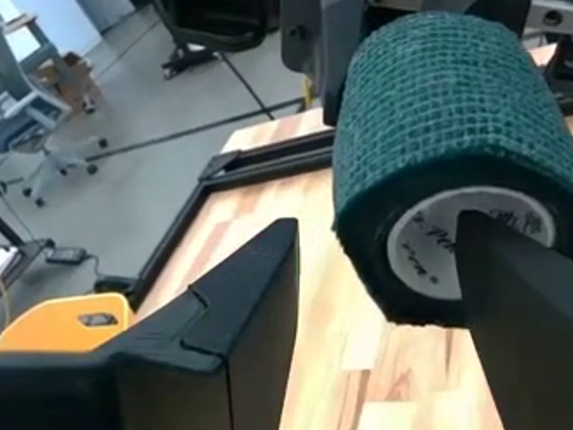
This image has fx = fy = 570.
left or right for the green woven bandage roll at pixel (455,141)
Right
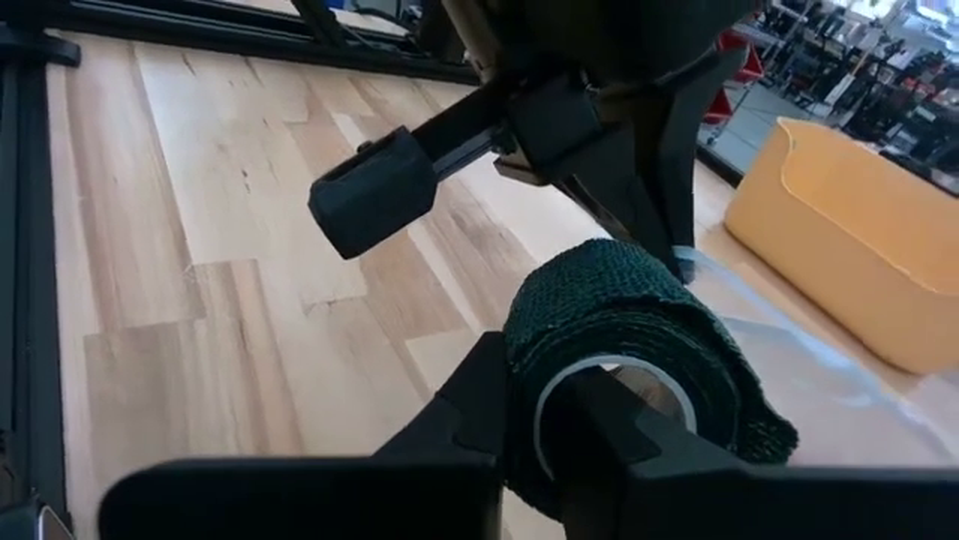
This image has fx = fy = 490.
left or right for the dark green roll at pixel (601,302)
Right
